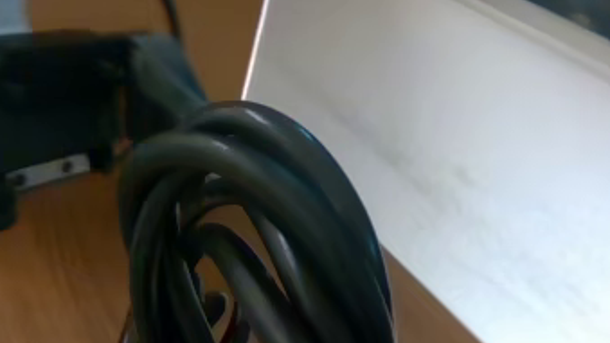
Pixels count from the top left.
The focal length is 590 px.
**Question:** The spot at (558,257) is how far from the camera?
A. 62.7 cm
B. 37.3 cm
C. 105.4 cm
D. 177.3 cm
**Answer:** A

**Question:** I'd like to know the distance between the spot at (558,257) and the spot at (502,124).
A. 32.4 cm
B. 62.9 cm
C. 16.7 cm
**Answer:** C

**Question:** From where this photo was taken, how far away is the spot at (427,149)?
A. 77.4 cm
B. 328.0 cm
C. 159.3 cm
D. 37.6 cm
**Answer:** A

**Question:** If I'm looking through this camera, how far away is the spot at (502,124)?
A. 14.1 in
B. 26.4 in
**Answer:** B

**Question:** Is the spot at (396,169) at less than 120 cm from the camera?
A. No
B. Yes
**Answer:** B

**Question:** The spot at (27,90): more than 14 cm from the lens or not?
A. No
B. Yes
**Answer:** B

